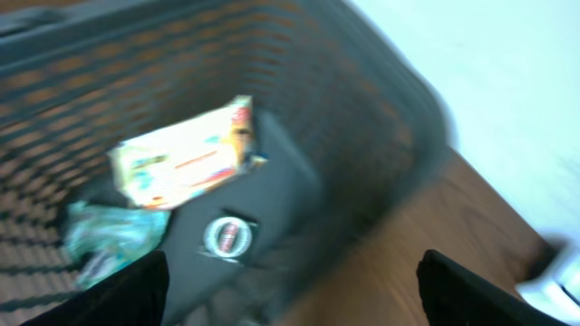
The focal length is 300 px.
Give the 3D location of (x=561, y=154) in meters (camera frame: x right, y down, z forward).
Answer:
(0.463, -0.016, 0.501)

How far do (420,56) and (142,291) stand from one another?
65.4cm

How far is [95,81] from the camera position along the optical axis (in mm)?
296

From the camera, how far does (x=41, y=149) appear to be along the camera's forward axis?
1.038ft

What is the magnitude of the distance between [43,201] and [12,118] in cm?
13.7

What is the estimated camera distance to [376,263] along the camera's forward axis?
1.670 feet

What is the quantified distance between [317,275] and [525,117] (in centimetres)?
49.8

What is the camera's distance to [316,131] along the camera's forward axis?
0.455 meters

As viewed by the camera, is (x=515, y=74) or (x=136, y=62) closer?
(x=136, y=62)

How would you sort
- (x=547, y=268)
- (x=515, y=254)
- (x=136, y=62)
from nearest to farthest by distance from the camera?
(x=136, y=62)
(x=547, y=268)
(x=515, y=254)

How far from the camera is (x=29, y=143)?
0.301m

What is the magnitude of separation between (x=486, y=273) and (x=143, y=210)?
605 mm

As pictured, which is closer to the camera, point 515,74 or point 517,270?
point 515,74

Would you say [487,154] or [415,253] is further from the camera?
[487,154]

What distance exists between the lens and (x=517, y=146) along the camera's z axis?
549 mm

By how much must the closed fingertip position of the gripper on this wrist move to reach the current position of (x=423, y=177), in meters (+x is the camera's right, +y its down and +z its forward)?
(0.125, -0.020, 0.181)

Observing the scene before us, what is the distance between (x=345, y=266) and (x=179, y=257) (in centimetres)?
26.5

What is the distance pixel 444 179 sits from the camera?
0.614 metres

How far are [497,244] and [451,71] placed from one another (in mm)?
356

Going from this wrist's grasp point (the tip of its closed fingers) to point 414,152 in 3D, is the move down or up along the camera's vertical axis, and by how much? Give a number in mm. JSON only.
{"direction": "up", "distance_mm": 45}

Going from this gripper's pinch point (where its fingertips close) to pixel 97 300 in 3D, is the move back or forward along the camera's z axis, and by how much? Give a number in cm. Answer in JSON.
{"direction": "back", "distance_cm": 2.8}

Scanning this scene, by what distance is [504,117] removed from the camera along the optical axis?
0.539 metres

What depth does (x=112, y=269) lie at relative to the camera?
35.6 cm

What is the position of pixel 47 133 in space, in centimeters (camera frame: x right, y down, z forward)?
(-25.9, -3.2, 30.7)

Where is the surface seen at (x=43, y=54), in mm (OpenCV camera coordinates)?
(-209, -91, 245)

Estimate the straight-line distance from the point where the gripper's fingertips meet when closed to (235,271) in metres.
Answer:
0.350

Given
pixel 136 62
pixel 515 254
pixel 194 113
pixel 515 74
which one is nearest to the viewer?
pixel 136 62
